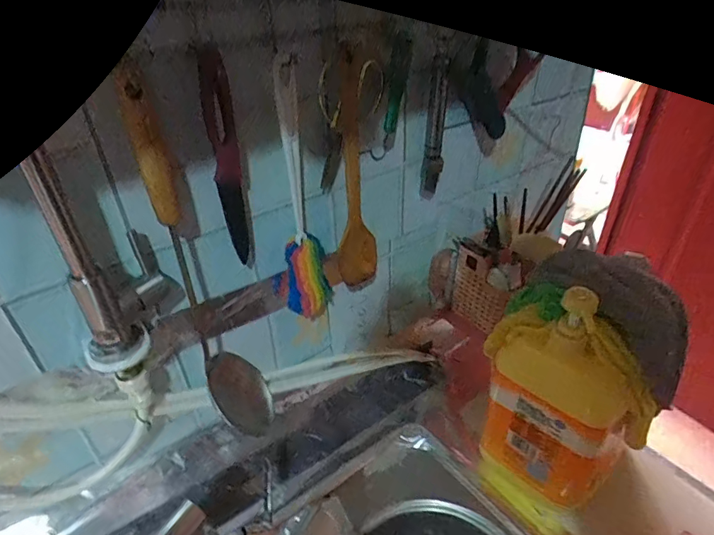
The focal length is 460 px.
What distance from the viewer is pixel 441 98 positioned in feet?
1.694

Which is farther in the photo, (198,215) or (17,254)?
(198,215)

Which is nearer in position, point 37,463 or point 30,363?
point 30,363

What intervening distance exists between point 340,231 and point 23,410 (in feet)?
1.091

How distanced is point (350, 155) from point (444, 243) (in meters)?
0.266

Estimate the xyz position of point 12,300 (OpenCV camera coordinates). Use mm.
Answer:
(-264, 25, 354)

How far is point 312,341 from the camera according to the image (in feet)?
1.899

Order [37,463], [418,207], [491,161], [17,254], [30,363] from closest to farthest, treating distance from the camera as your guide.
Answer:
[17,254] → [30,363] → [37,463] → [418,207] → [491,161]

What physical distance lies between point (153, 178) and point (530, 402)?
1.387 feet

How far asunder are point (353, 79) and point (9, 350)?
37.0cm

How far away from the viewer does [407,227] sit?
61.5 cm

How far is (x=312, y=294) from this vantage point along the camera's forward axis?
49.6cm

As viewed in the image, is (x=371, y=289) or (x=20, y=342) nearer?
(x=20, y=342)

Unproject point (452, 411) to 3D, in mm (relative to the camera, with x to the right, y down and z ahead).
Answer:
(144, 217, 697)

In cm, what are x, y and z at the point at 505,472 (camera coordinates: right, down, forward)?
(19.0, 26.2, 58.9)

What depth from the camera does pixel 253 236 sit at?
45.7 cm

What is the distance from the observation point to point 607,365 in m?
0.437

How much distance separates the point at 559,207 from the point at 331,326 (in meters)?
0.401

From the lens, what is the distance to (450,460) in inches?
24.37

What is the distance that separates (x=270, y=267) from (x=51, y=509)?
0.325 metres

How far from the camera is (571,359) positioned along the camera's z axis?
0.444m

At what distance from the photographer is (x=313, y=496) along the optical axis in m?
0.570

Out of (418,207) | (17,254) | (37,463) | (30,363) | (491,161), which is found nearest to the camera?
(17,254)
